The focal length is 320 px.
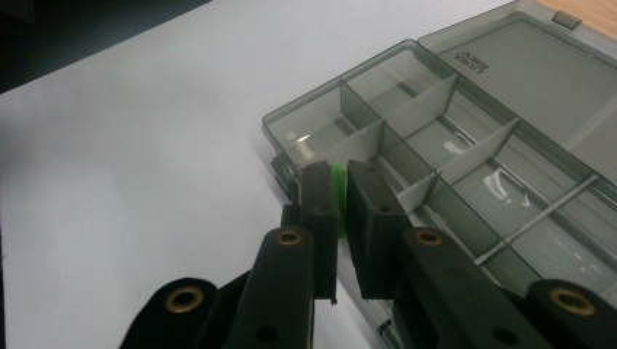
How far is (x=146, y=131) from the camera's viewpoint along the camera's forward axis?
28.0cm

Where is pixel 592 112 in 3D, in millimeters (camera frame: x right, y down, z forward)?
(207, -45, 229)

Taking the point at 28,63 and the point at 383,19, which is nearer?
the point at 383,19

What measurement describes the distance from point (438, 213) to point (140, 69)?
31.3cm

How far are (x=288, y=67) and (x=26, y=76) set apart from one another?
296mm

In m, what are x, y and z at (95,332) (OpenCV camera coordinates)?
(-0.135, 0.101, 0.200)

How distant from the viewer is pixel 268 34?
0.32 meters

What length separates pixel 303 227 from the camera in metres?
0.07

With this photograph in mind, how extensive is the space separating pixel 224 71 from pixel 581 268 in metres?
0.31

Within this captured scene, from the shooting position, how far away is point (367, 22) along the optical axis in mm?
311

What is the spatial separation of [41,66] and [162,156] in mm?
223

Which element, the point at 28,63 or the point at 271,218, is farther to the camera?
the point at 28,63

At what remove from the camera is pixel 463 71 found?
26.1 centimetres

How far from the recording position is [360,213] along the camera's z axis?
82 millimetres

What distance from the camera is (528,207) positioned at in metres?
0.20

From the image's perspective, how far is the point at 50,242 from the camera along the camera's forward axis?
23.7cm

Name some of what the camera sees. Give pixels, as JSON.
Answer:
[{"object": "smoky transparent compartment box", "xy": [464, 146]}]

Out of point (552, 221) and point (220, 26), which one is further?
point (220, 26)
